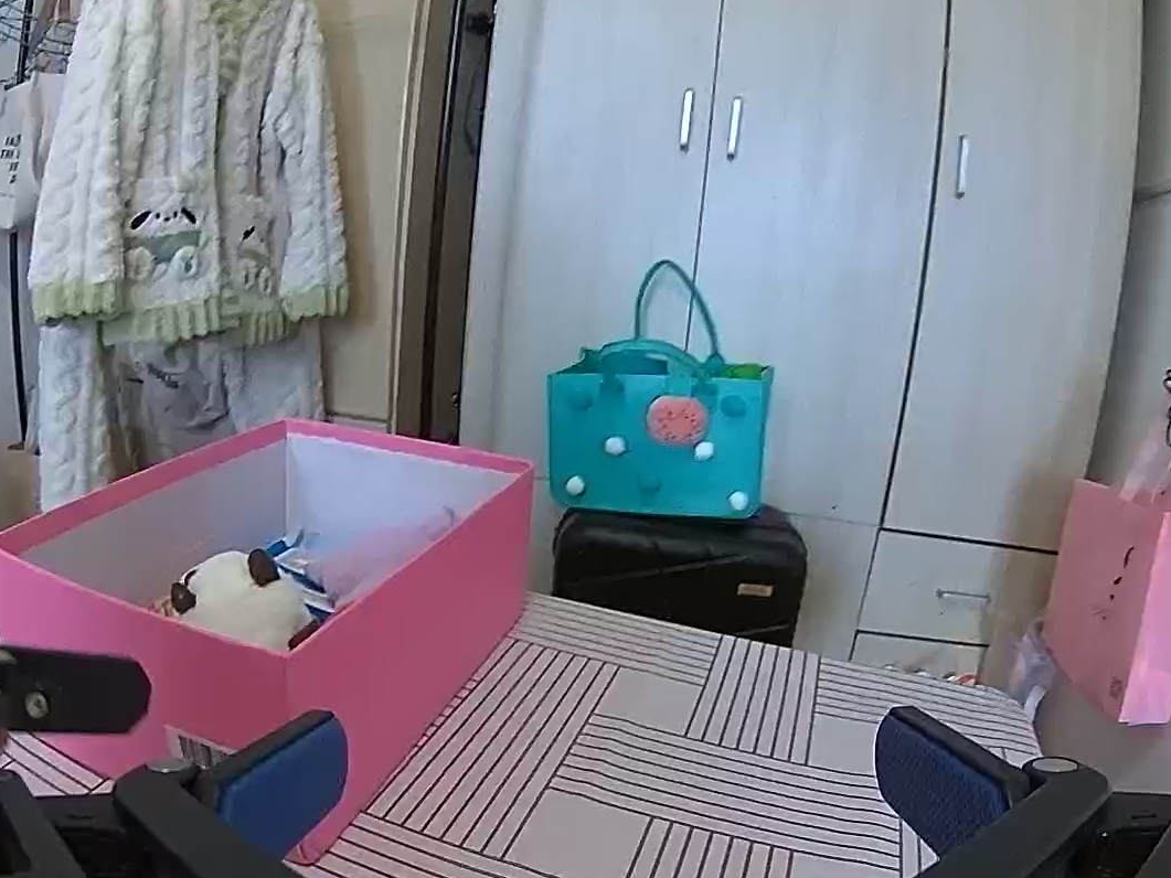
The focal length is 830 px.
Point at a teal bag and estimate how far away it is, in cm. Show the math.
Pixel: (653, 427)
Edges: (549, 376), (770, 398)
Size in pixels = sqrt((770 - 549)^2 + (398 - 376)^2) = 222 px
Real size ≈ 28.7 cm
Distance = focal length * real size / size in pixels = 830 * 28.7 / 222 = 107.3 cm
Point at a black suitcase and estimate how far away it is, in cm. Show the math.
Pixel: (721, 576)
Edges: (557, 530), (805, 582)
Size in pixels = sqrt((805 - 557)^2 + (582 - 530)^2) = 253 px
Real size ≈ 33.9 cm
Distance = focal length * real size / size in pixels = 830 * 33.9 / 253 = 111.2 cm
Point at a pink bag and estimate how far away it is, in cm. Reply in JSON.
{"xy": [1119, 596], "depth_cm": 88.3}
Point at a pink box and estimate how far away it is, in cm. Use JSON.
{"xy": [384, 651], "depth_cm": 34.5}
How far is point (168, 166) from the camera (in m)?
0.915
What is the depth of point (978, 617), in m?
1.278
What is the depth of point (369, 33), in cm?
117.5
